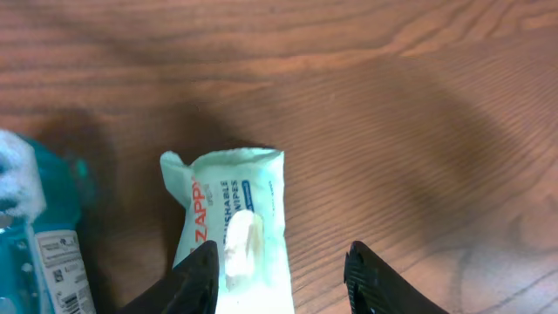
To check whether a tray fits between them, you run a ruler from the teal bottle @ (48, 253) toward the wipes pack @ (233, 205). Which way in the picture does it point, left or right? Answer: right
Told to pick the object farther right in the photo, which should the robot choose: the wipes pack @ (233, 205) or the teal bottle @ (48, 253)? Answer: the wipes pack
In standard image coordinates, where y grows downward, which of the teal bottle @ (48, 253) or the wipes pack @ (233, 205) has the larger y value? Answer: the teal bottle
